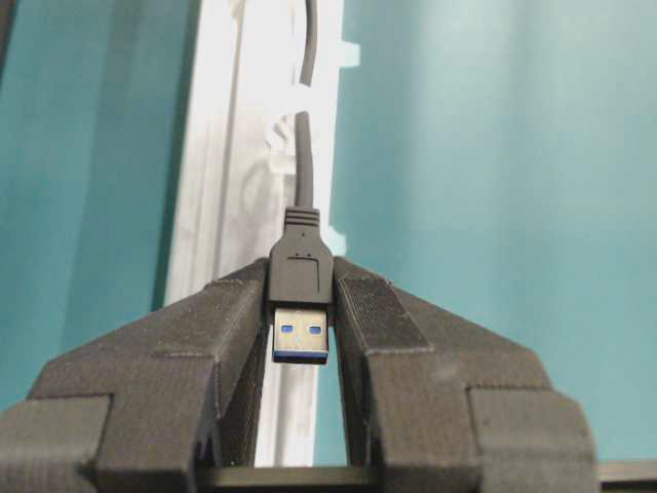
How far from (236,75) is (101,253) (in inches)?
3.70

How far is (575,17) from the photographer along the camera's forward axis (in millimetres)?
319

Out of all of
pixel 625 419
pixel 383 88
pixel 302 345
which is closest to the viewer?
pixel 302 345

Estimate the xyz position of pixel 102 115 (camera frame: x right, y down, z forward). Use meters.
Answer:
(-0.094, -0.056, 0.287)

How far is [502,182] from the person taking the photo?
0.968 ft

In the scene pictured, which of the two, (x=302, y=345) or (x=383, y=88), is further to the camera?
(x=383, y=88)

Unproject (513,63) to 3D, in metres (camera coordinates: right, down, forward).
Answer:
(0.094, -0.086, 0.310)

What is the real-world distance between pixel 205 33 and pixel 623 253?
0.208 metres

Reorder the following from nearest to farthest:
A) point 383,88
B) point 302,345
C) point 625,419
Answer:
1. point 302,345
2. point 625,419
3. point 383,88

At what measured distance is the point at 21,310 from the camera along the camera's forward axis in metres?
0.263

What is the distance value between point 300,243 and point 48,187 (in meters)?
0.164

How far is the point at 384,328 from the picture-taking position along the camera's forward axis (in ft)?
0.324

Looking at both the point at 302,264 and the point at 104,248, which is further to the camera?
the point at 104,248

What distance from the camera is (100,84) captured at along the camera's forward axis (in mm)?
291

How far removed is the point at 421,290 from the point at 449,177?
0.054 meters

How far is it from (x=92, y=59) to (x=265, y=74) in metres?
0.080

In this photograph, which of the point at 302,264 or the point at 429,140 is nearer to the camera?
the point at 302,264

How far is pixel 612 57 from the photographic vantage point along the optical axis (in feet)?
1.036

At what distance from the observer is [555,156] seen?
300mm

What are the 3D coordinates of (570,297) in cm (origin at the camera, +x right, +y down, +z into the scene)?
(11.0, 2.3, 28.4)

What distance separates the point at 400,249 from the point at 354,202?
0.028 m

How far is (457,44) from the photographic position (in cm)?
31.0

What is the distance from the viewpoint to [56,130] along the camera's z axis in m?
0.283
